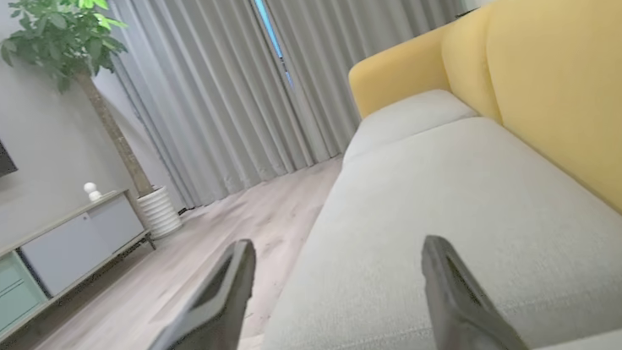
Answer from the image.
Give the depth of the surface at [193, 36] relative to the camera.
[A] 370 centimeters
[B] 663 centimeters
A

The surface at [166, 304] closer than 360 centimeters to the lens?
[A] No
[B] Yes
B

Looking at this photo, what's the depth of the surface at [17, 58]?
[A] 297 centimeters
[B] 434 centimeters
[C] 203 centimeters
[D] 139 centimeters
A

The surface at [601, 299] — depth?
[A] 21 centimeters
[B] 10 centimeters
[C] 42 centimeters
C

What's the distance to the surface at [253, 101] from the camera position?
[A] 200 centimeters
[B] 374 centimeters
B

